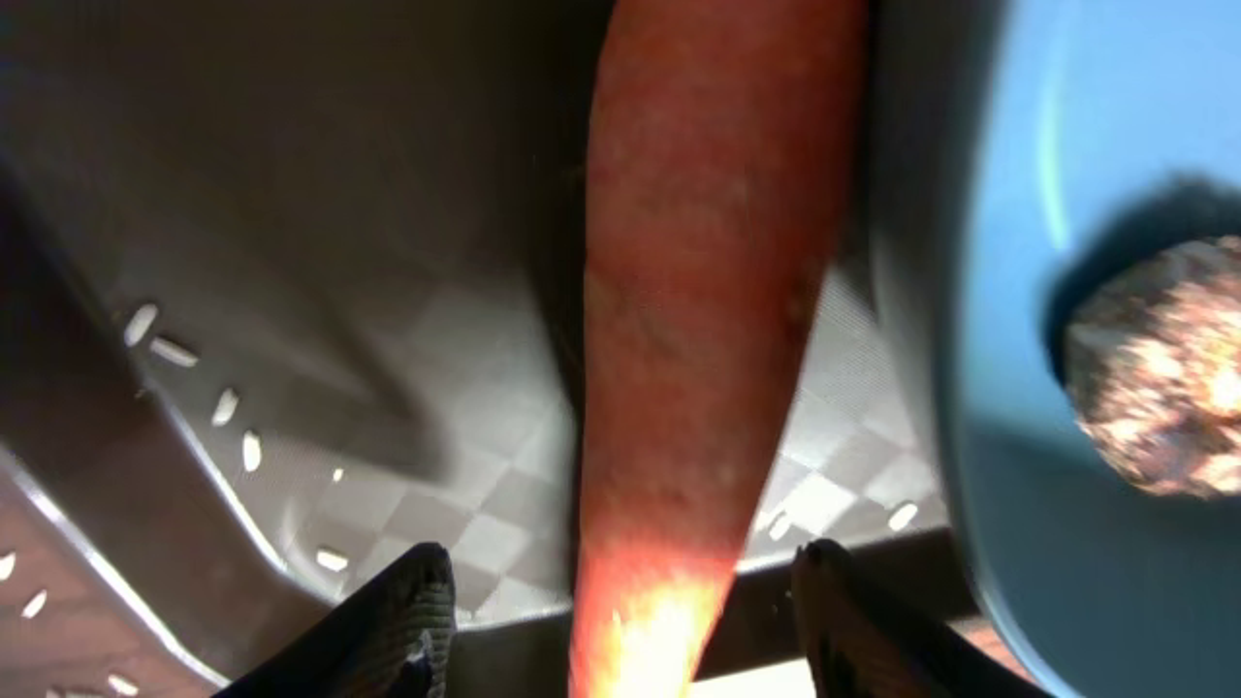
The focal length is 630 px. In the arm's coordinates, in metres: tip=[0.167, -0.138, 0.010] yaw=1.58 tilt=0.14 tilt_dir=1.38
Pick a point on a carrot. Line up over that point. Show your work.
Carrot: pixel (730, 74)
Spot straight below the gripper: (619, 572)
Gap right in the image ≈ 0.010 m
Gap up in the image ≈ 0.070 m
Image right, in the arm's axes = (cos(yaw), sin(yaw)) = (cos(1.58), sin(1.58)) = (-0.009, 1.000)
Image up, in the arm's axes = (-sin(yaw), cos(yaw)) = (-1.000, -0.009)
Move = gap right × image right + gap up × image up = 0.010 × (-0.009, 1.000) + 0.070 × (-1.000, -0.009) = (-0.070, 0.009) m
Goal = tip + move = (0.167, -0.138) + (-0.070, 0.009) = (0.097, -0.129) m
Length of the move = √((-0.070)² + 0.009²) = 0.071 m
Lined up to begin with (within 0.02 m)? 0.071 ≥ 0.02, so no
